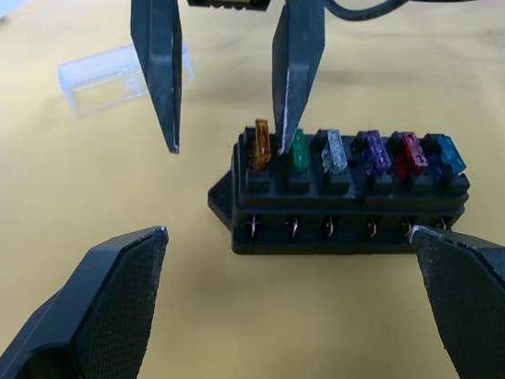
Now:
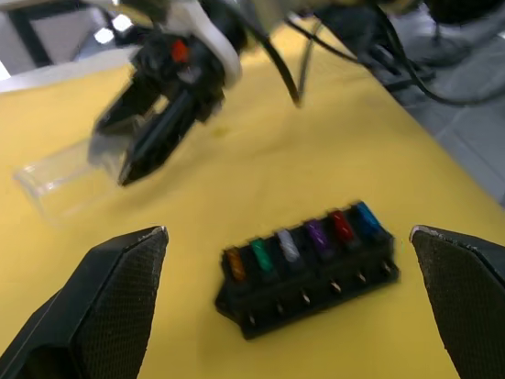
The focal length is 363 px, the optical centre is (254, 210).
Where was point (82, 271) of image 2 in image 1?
on the gripper
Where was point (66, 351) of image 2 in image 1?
on the gripper
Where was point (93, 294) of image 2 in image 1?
on the gripper
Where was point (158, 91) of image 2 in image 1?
out of view
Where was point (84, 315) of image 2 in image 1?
on the gripper
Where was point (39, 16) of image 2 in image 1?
out of view
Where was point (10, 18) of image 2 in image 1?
out of view
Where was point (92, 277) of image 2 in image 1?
on the gripper
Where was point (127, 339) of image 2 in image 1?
on the gripper
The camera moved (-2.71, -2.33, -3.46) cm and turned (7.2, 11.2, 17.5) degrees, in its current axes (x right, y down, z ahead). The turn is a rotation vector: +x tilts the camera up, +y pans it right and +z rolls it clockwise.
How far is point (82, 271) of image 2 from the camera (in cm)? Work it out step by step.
Same point in image 1: it moves with the camera, so can't triangulate
Depth by eye ≈ 7.0 cm
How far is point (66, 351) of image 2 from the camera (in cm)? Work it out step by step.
Same point in image 1: it moves with the camera, so can't triangulate
Depth by eye ≈ 5.5 cm
